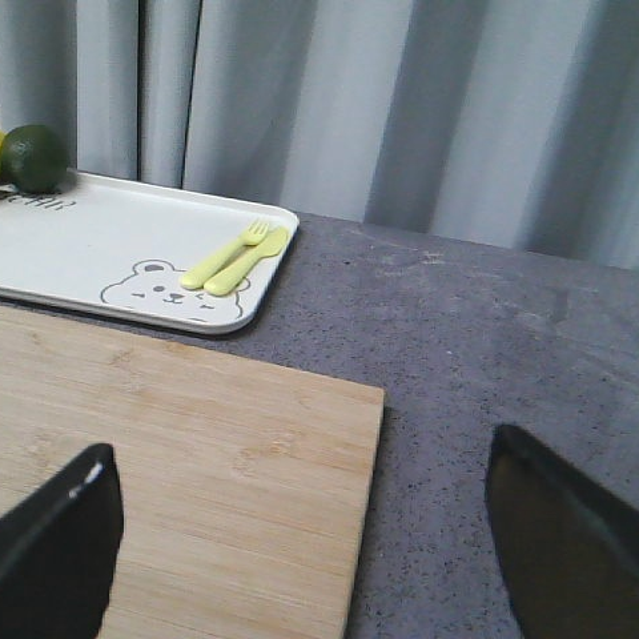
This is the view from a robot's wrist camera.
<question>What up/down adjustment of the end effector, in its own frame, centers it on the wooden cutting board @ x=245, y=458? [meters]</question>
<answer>The gripper should go 0.134 m down.</answer>
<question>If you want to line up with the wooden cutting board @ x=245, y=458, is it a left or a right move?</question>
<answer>Looks like left.</answer>
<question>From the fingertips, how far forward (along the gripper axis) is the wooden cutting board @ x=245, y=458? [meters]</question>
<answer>0.208 m in the pointing direction.</answer>
